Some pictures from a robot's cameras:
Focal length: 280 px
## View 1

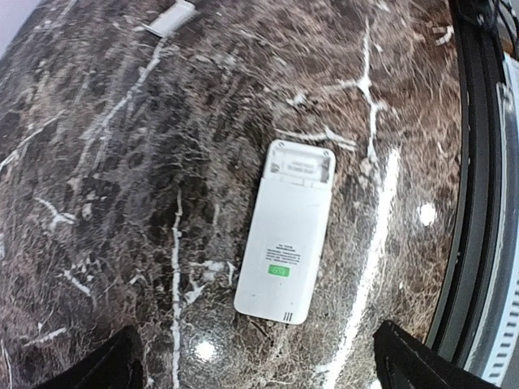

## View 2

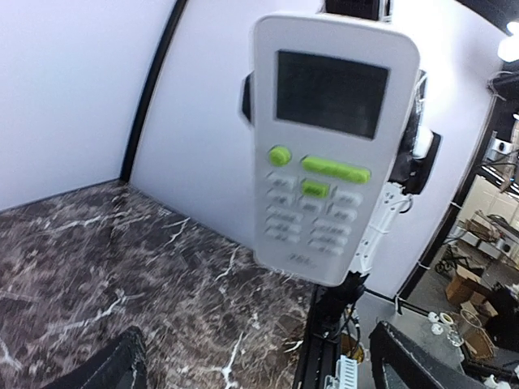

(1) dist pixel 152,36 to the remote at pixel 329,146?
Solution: 88.9 cm
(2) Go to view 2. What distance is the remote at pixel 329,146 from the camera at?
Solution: 9.6 cm
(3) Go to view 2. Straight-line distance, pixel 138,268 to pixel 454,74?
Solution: 94.2 cm
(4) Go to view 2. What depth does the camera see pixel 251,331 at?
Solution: 48.7 cm
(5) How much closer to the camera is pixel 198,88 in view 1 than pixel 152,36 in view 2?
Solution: 50.2 cm
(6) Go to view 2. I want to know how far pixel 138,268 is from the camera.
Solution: 53.0 cm
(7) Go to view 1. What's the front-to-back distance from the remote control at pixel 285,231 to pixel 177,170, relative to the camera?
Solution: 3.5 cm
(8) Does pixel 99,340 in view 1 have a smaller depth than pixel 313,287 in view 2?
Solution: yep
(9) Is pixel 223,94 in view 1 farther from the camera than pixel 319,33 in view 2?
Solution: yep
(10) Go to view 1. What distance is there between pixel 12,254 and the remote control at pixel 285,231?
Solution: 30.6 cm
